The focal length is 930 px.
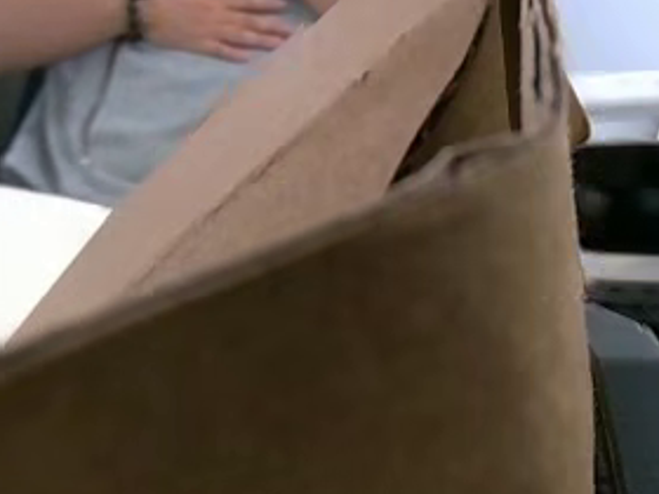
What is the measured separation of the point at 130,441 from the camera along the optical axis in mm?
54

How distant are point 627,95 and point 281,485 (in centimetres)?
19.0

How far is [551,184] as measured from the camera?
0.060m

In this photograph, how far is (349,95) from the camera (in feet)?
0.264

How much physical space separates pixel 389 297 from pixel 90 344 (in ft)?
0.056

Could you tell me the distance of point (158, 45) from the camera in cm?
102.7

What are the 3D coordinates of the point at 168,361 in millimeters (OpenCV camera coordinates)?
(-9, 7, 54)

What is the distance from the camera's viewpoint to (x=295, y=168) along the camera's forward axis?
0.082m

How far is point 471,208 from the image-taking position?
2.17 inches

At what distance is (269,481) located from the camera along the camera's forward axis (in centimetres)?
5.4

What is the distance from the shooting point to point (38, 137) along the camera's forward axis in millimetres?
1099

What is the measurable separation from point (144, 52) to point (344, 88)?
99.1cm

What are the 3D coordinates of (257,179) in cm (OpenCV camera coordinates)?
(-0.6, -0.6, 8.5)

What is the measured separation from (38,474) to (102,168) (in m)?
1.028

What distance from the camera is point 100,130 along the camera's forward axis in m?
1.048

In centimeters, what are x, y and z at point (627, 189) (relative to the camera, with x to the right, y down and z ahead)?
(7.7, -1.5, 23.1)
